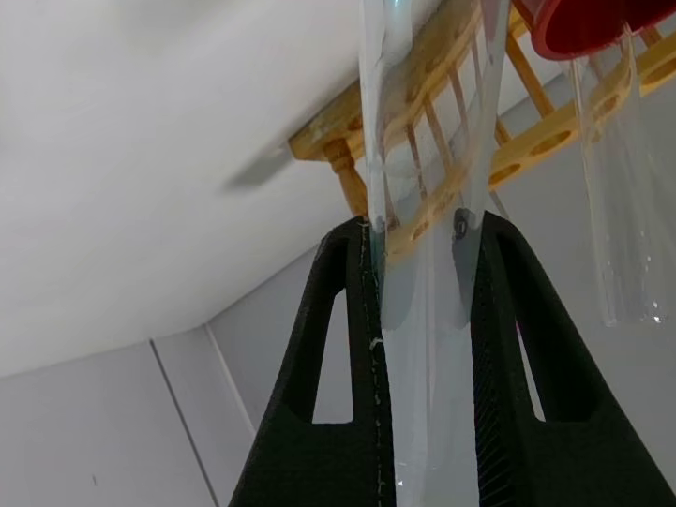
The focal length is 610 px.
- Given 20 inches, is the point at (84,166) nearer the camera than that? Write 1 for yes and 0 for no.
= 1
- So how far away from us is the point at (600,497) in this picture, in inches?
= 4.1
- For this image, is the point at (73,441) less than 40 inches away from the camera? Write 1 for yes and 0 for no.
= 1
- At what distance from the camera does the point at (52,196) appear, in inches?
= 12.4
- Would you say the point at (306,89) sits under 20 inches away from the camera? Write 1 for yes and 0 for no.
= 1
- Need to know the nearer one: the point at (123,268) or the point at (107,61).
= point at (107,61)
